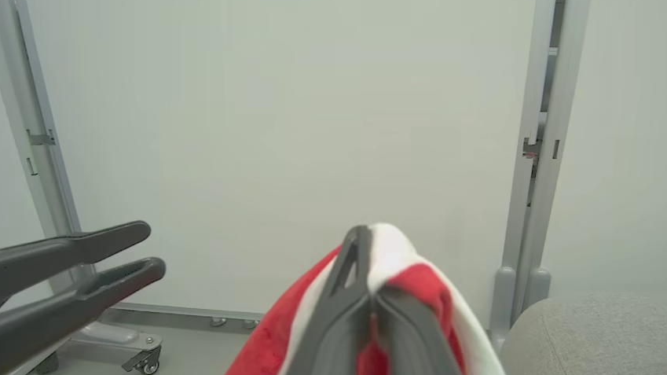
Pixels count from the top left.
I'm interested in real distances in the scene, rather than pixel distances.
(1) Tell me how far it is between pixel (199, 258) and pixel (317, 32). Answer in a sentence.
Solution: The vector from pixel (199, 258) to pixel (317, 32) has a length of 20.8 in.
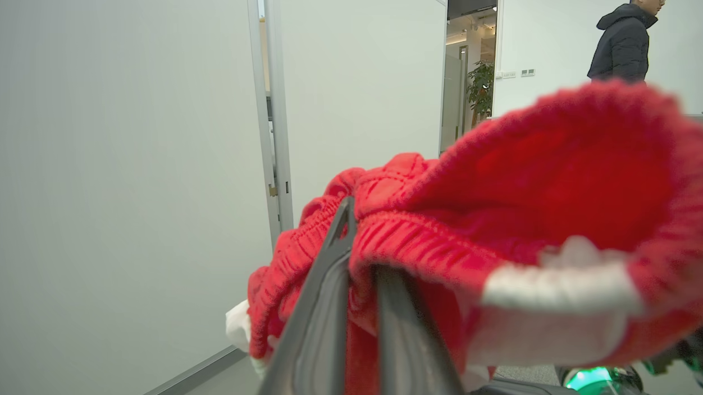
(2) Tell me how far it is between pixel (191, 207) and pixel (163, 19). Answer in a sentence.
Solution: The vector from pixel (191, 207) to pixel (163, 19) has a length of 15.0 in.
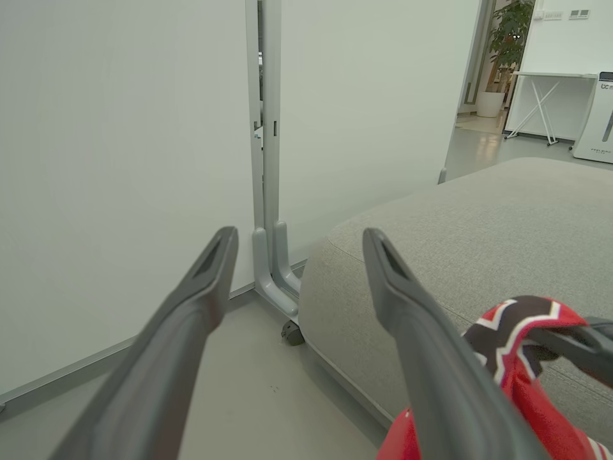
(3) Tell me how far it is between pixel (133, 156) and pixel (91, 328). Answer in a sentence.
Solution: The vector from pixel (133, 156) to pixel (91, 328) has a length of 13.3 in.
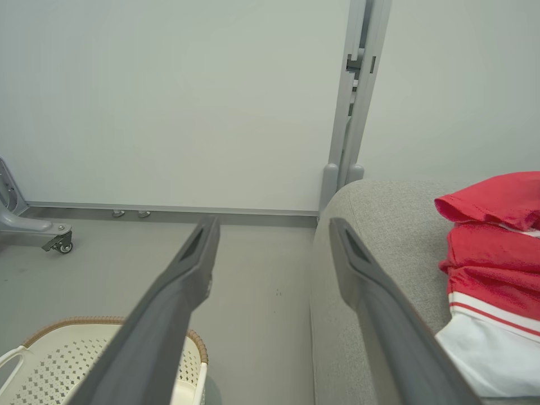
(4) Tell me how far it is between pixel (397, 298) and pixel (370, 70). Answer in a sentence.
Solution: The vector from pixel (397, 298) to pixel (370, 70) has a length of 25.2 in.
